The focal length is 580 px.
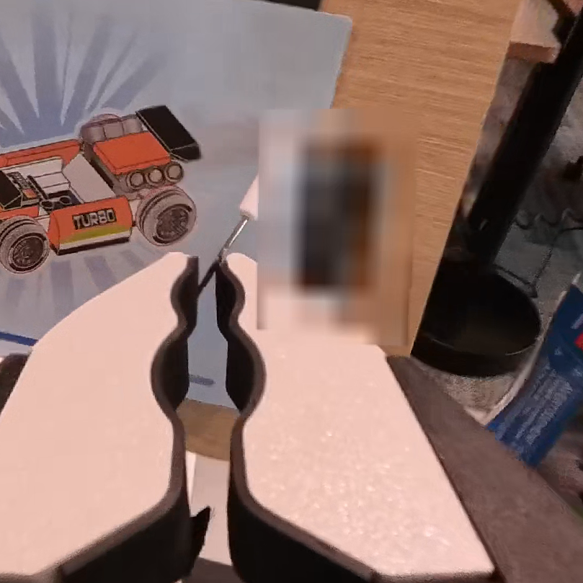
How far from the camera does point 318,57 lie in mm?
140

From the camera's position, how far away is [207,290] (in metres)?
0.152

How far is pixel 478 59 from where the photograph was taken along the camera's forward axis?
5.53 inches

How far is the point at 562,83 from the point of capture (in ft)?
3.926
